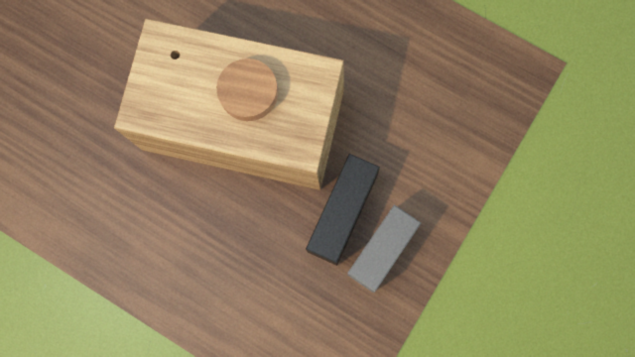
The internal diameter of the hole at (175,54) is 0.6 cm.
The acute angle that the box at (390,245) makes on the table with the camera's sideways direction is 55°.
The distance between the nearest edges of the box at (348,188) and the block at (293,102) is 1.0 cm.
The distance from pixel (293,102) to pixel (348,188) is 7.1 cm.
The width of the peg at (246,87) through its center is 3.8 cm.
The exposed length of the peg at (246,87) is 1.1 cm.
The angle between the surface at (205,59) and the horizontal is 0°.
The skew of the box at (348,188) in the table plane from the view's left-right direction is 66°.
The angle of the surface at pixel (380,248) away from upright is 90°.
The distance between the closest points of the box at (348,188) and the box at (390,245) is 0.9 cm.
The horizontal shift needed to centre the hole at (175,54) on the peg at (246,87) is 5.5 cm.
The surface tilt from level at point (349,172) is 0°.
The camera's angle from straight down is 10°.
